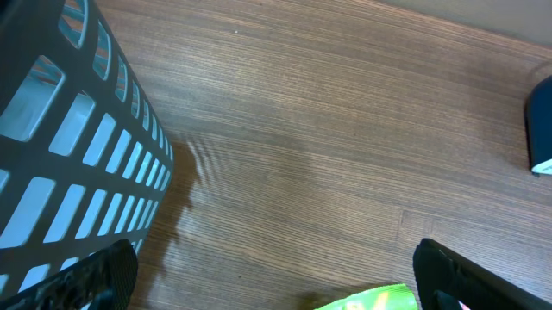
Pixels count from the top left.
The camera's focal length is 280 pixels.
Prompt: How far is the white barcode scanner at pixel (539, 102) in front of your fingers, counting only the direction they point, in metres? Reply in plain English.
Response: The fingertips would draw even with the white barcode scanner at pixel (539, 102) after a forward move of 0.264 metres.

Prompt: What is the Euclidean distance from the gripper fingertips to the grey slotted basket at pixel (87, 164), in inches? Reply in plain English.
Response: From the fingertips, the distance to the grey slotted basket at pixel (87, 164) comes to 4.1 inches.

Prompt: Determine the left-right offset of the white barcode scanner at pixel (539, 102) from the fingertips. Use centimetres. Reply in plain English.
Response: Centering the tool tip on the white barcode scanner at pixel (539, 102) calls for a sideways translation of 32.3 centimetres right.

